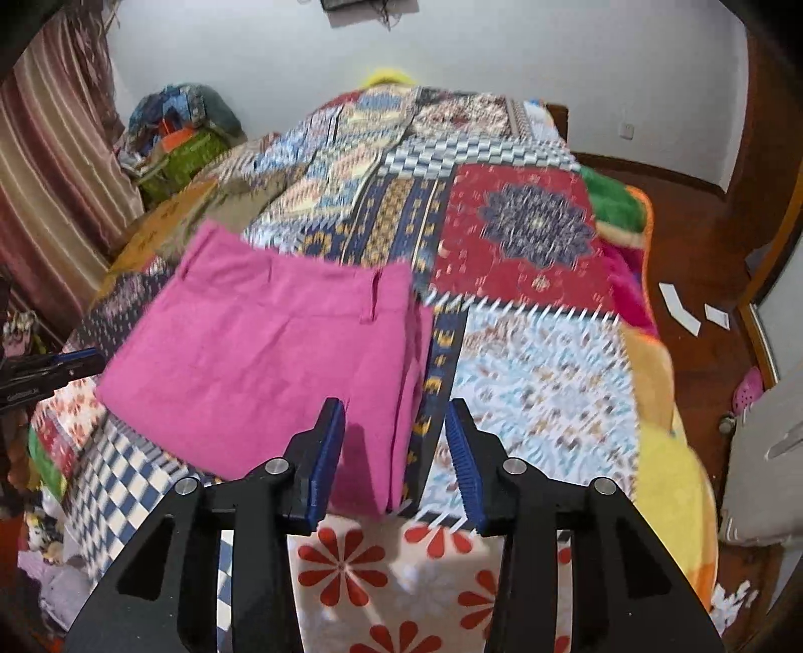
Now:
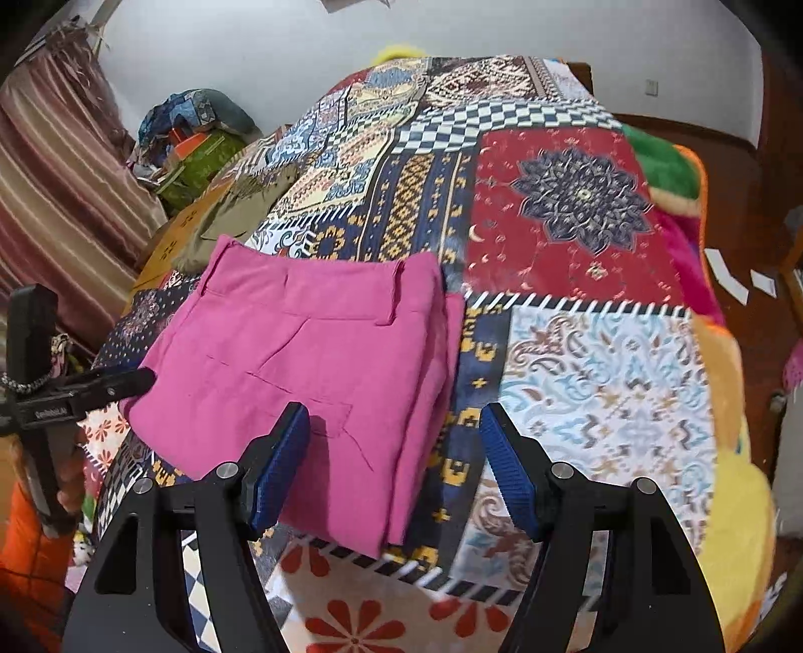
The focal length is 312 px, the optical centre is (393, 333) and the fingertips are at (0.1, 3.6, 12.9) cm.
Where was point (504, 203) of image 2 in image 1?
[469, 225]
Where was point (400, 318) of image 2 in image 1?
[382, 317]
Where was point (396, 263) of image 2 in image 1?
[378, 269]
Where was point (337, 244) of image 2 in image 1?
[324, 248]
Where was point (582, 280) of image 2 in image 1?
[528, 288]
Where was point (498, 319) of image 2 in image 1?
[456, 315]
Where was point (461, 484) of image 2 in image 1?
[426, 433]
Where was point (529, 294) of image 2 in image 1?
[483, 297]
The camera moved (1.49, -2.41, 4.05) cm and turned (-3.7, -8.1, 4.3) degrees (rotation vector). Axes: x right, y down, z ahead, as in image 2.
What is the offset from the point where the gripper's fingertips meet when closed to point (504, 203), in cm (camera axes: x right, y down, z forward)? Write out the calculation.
In image 1: (469, 225)
Lens distortion: too large to triangulate
Depth by eye ≈ 20.9 cm
Right of the camera ≈ 8.4 cm
Down from the camera ≈ -9.8 cm
From the fingertips = (right, down, depth) - fingertips = (8.4, -9.8, 20.9) - (0.1, 3.6, 12.9) = (8.3, -13.4, 8.0) cm
Between the fingers? no
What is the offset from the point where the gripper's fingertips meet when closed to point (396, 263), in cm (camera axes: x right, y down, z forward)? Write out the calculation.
In image 1: (378, 269)
Lens distortion: small
Corrected for the turn = (378, 269) rotated by (3.7, 8.1, -4.3) degrees = (417, 247)
Parallax in x = 417 - 396 = 21 px
Pixels from centre = 417 - 393 = 24 px
Depth = (focal length · move right - pixels from centre · move ahead) / parallax = (312 · 1.49 - 24 · 4.05) / 21 = (464.88 - 97.2) / 21 = 367.68 / 21 = 17.5 cm
Right of the camera = (x - centre x) · depth / focal length = (396 - 393) · 17.5 / 312 = 0.2 cm
Down from the camera = (y - centre y) · depth / focal length = (263 - 333) · 17.5 / 312 = -3.9 cm
From the fingertips = (right, down, depth) - fingertips = (0.2, -3.9, 17.5) - (0.1, 3.6, 12.9) = (0.1, -7.5, 4.6) cm
Between the fingers? no
